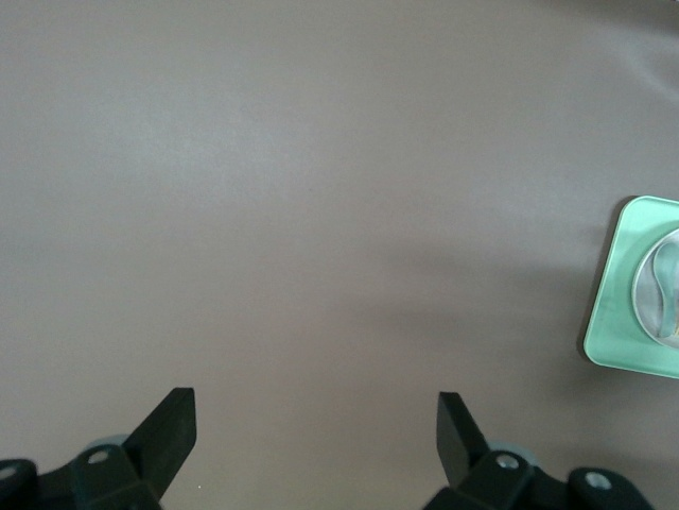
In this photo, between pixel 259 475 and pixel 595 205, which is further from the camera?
pixel 259 475

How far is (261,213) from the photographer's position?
23.78 inches

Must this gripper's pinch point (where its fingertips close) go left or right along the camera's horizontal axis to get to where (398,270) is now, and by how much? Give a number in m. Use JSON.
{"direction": "right", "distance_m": 0.094}

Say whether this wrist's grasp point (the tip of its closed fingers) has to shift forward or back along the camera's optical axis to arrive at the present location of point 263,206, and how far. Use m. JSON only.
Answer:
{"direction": "forward", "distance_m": 0.439}

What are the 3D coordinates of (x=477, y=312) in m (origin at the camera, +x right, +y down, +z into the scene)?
(0.207, 0.082, 0.629)

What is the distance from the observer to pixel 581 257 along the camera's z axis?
2.038 ft

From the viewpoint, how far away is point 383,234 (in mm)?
611

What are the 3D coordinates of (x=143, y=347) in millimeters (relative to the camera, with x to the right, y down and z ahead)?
(-305, 135, 627)

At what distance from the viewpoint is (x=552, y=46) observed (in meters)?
0.581

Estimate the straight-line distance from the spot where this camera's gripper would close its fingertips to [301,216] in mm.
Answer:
462

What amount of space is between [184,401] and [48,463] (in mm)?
712

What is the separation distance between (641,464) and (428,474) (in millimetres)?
350

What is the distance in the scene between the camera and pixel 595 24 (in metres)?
0.578

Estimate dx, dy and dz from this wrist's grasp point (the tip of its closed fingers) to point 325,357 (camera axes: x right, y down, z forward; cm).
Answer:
(-1.7, 8.9, 47.0)

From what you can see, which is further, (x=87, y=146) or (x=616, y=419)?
(x=616, y=419)

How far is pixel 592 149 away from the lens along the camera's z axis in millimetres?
601

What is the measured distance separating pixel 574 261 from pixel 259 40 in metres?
0.565

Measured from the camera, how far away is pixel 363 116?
589mm

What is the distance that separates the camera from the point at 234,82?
22.81 inches

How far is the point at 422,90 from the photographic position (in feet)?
1.921

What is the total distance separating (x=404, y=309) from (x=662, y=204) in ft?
1.356

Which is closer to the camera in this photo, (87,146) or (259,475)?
(87,146)

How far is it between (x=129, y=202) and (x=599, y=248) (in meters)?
0.706

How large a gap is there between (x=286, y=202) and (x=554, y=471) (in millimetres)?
609

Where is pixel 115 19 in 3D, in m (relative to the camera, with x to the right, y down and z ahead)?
(-0.316, -0.332, 0.565)
